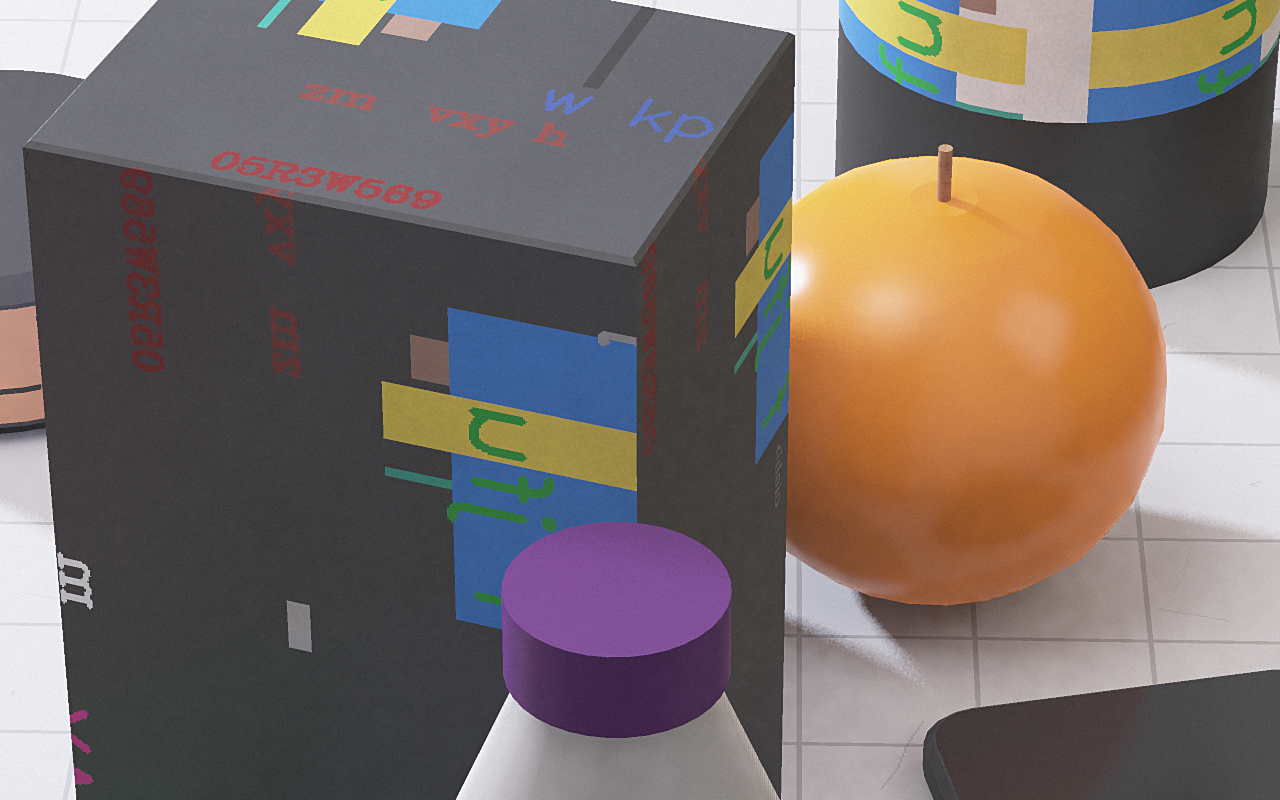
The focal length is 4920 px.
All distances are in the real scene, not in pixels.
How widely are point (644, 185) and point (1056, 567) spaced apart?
209 millimetres

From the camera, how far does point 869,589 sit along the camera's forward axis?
0.86 metres

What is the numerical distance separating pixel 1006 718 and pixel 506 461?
0.18 meters

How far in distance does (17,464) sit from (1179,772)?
23.2 cm

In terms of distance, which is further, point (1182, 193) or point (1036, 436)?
point (1182, 193)

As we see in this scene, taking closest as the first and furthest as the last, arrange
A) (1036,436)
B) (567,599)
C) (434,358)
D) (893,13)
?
(567,599) → (434,358) → (1036,436) → (893,13)

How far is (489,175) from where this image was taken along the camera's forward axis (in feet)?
2.22

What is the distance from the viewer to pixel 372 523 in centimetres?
69.9

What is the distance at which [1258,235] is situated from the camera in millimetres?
986

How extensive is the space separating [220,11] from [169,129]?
0.03 m

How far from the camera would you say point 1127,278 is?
33.74 inches

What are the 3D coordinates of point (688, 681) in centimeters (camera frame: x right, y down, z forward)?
(0.6, 3.6, 63.4)

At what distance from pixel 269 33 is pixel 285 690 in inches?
3.80

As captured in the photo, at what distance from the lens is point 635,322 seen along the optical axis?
66.4 cm

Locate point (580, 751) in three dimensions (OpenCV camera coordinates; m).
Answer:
(-0.008, 0.046, 0.639)

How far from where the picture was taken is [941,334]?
83.5cm

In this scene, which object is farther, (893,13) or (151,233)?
(893,13)

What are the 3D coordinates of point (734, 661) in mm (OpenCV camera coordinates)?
(14, 40, 746)

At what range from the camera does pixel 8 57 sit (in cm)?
104.6

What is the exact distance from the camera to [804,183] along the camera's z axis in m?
1.00

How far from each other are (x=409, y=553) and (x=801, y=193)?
0.31 metres

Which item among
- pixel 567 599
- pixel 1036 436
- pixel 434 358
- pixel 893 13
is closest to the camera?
pixel 567 599
